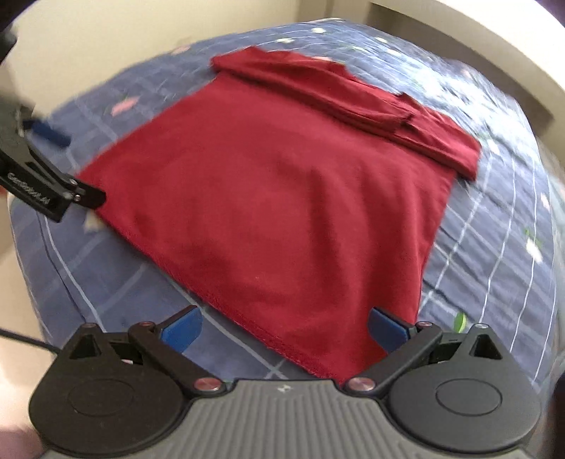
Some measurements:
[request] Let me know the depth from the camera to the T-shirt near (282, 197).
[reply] About 9.3 inches from the camera.
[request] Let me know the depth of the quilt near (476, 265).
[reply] About 9.5 inches from the camera.
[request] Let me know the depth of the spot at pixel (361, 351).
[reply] About 7.0 inches from the camera.
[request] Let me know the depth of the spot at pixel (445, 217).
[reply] About 10.4 inches from the camera.
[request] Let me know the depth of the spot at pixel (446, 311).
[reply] About 8.3 inches from the camera.
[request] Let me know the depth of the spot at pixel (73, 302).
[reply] About 6.7 inches from the camera.
